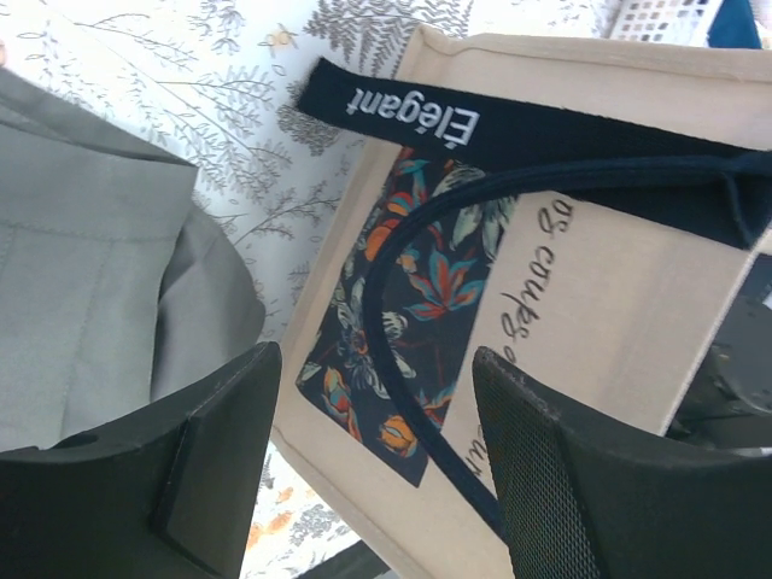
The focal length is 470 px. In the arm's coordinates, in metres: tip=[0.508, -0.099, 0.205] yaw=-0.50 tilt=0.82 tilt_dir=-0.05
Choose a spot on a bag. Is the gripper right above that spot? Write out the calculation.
Bag: pixel (598, 284)
Spot straight below the gripper: (169, 214)
Offset right in the picture ≈ 0.116 m
Offset up in the picture ≈ -0.012 m
Picture right, in the arm's axes = (cos(yaw), sin(yaw)) = (cos(-0.50), sin(-0.50)) = (0.878, -0.479)
Picture up, in the arm's axes = (-sin(yaw), cos(yaw)) = (0.479, 0.878)
Move = offset right · picture right + offset up · picture up = 0.116 · (0.878, -0.479) + (-0.012) · (0.479, 0.878) = (0.096, -0.066) m
Goal = tip + move = (0.508, -0.099) + (0.096, -0.066) = (0.604, -0.165) m
Length of the move = √(0.096² + (-0.066)²) = 0.116 m
Lined up (within 0.02 m)? 0.116 ≥ 0.02, so no
